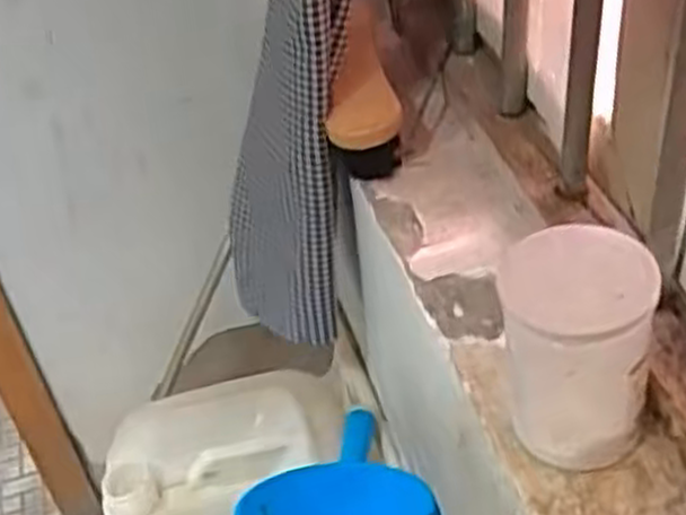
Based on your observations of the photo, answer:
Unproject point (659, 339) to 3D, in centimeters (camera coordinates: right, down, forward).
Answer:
(21.0, 5.4, 60.3)

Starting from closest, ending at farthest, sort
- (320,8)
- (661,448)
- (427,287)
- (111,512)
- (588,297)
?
(588,297) → (661,448) → (427,287) → (320,8) → (111,512)

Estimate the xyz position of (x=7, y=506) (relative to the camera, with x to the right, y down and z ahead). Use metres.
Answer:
(-0.565, 0.419, 1.524)

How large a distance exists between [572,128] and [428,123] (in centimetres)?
19.8

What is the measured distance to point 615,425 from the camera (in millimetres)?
542

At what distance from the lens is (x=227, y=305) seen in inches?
49.85

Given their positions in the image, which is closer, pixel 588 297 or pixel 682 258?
pixel 588 297

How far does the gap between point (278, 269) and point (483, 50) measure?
0.330 meters

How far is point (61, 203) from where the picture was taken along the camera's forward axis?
4.283 feet

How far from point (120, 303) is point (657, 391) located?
36.61 inches

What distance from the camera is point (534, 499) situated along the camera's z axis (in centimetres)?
56.5

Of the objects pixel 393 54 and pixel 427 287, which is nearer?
pixel 427 287

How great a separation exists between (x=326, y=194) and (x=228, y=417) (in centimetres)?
32.4

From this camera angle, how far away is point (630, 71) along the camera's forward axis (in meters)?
0.664

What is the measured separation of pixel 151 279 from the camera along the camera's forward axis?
1313mm

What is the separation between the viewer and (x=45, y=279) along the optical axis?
135.1 centimetres

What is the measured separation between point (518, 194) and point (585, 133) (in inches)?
3.39

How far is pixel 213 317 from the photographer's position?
1.283 metres

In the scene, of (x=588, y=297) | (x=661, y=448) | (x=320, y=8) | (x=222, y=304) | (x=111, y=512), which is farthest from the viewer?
(x=222, y=304)

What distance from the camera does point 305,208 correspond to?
965 millimetres

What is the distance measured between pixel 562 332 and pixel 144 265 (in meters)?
0.916

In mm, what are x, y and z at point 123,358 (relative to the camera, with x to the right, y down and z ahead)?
(-327, 151, 1351)

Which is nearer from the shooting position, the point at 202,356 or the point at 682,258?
the point at 682,258
